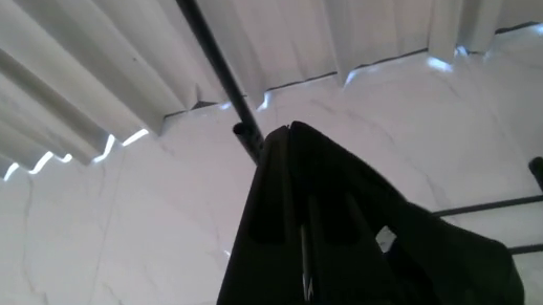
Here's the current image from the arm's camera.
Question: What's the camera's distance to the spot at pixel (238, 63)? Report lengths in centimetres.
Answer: Around 142.0 cm

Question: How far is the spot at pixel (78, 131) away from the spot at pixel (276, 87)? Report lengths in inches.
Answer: Around 38.0 in

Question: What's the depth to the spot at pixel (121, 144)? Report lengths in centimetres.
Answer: Around 171.3 cm

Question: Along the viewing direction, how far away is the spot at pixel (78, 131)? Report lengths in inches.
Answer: Around 62.5 in

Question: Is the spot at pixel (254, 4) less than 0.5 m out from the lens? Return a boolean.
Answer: False

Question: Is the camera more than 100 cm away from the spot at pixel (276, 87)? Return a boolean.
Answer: True

